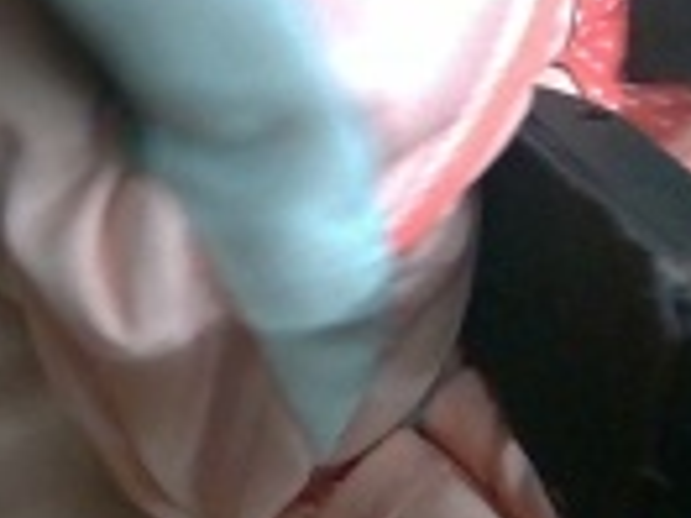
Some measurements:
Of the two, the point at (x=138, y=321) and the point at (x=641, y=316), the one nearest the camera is the point at (x=641, y=316).
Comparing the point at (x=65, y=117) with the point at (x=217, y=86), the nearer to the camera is the point at (x=217, y=86).
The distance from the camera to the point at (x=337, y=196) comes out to 8.2 cm.
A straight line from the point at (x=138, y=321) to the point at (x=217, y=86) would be 3.4 cm long.
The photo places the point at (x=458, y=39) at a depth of 8.2 cm.
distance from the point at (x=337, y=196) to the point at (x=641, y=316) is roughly 2.1 cm
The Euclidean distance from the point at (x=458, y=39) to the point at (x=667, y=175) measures 1.8 cm.
